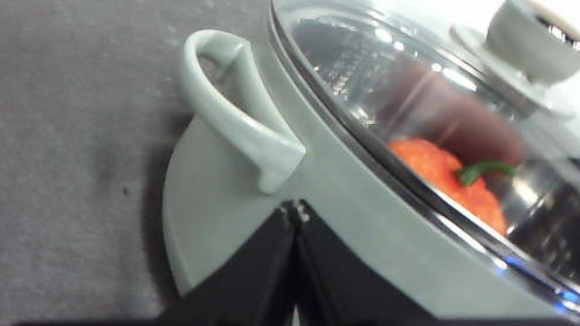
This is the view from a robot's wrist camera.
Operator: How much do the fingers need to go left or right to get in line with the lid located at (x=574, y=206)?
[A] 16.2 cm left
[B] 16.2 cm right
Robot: B
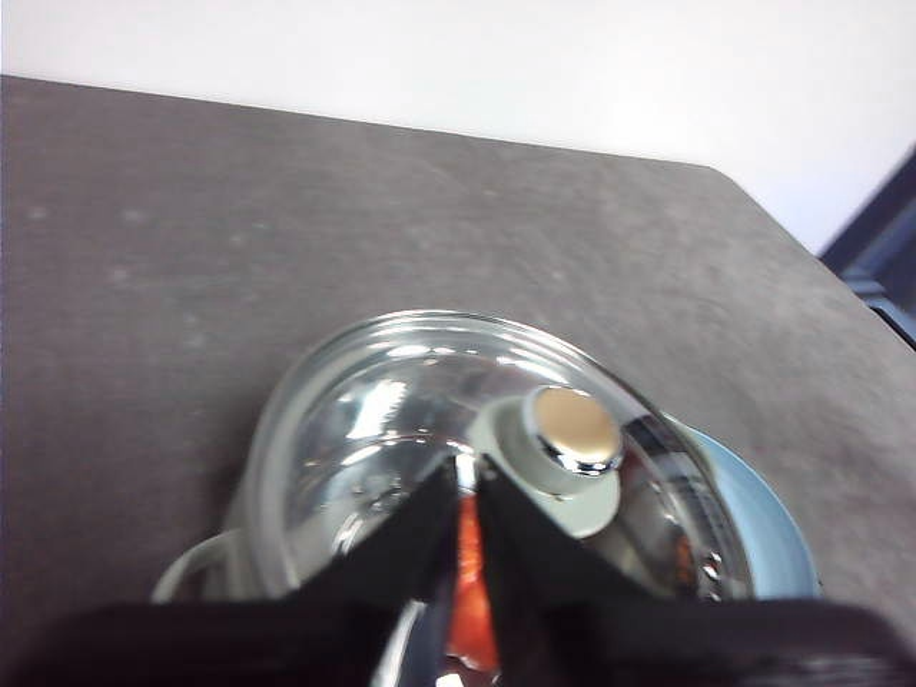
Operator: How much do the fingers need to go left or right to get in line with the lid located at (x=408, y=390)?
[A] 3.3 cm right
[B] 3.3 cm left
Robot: B
